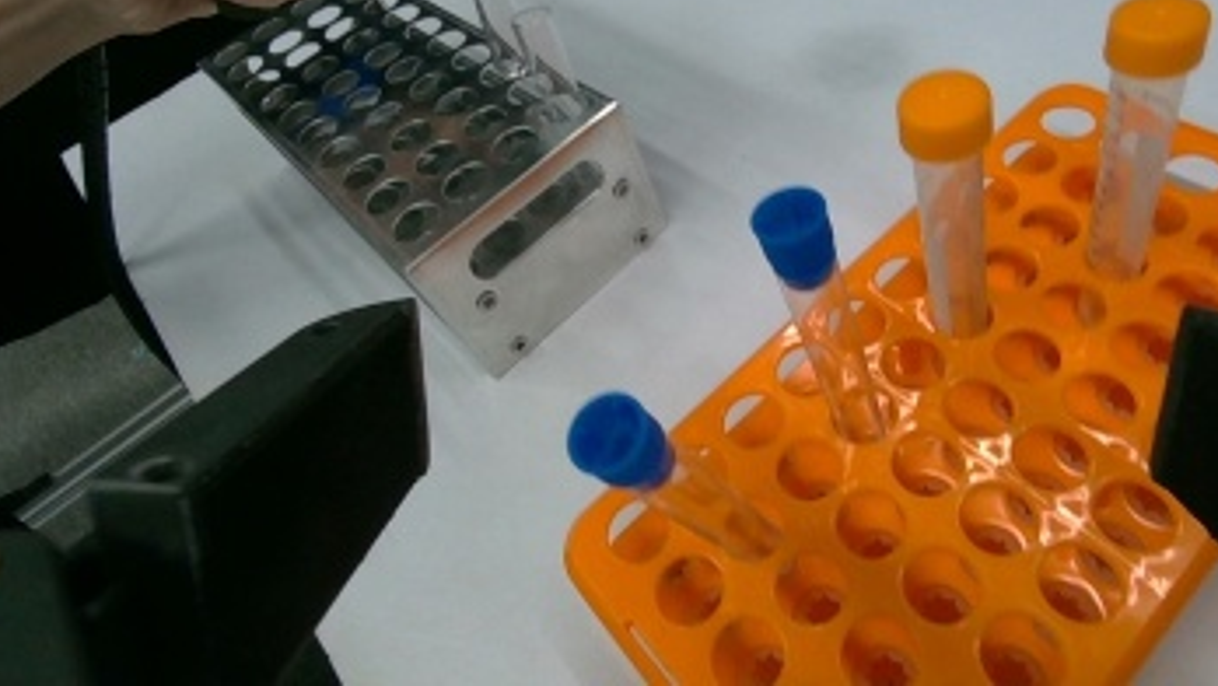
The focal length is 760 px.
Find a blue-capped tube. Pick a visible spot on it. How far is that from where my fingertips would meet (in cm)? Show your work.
Where the fingertips would meet: pixel (770, 310), depth ≈ 11.2 cm
Blue-capped tube: pixel (789, 218), depth ≈ 16.2 cm
Ahead = object depth - fingertip depth = 16.2 - 11.2 = 5.0 cm
Right of the fingertips ≈ 0.8 cm
Down from the fingertips ≈ -1.7 cm
Distance = sqrt(ahead^2 + right^2 + down^2) = sqrt(5.0^2 + 0.8^2 + (-1.7)^2) = 5.3 cm
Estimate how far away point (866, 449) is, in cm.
21.0
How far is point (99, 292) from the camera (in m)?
1.256
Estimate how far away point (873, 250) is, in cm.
25.2
